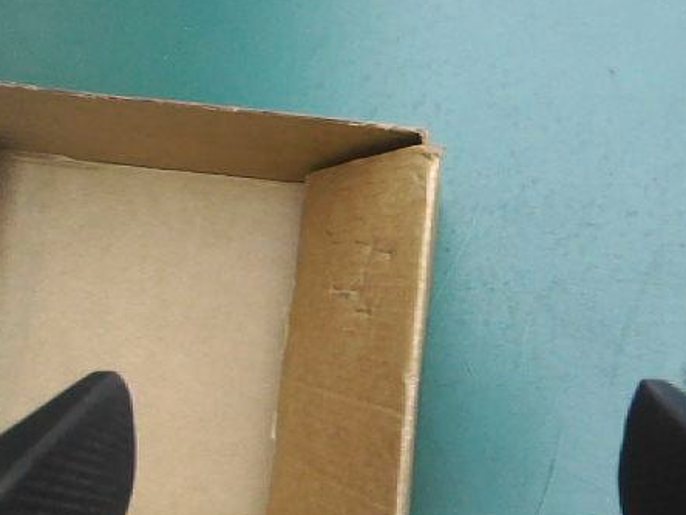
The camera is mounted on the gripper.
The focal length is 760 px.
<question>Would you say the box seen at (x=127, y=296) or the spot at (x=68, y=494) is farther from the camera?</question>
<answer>box seen at (x=127, y=296)</answer>
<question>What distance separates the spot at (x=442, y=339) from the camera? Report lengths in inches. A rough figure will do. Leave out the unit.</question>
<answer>14</answer>
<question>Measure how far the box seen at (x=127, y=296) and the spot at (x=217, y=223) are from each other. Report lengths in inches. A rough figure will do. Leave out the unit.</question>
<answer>2</answer>
